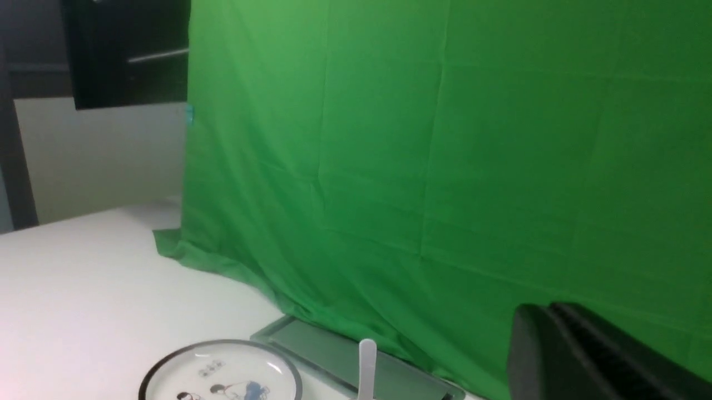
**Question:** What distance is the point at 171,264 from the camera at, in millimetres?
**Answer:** Depth: 927 mm.

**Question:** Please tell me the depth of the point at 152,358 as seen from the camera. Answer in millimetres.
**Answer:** The depth is 681 mm.

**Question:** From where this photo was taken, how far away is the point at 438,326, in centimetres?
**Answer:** That's 71.4 cm.

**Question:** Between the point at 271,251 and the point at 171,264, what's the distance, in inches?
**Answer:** 8.7 in or so.

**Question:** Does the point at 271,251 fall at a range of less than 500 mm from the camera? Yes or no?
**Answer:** No

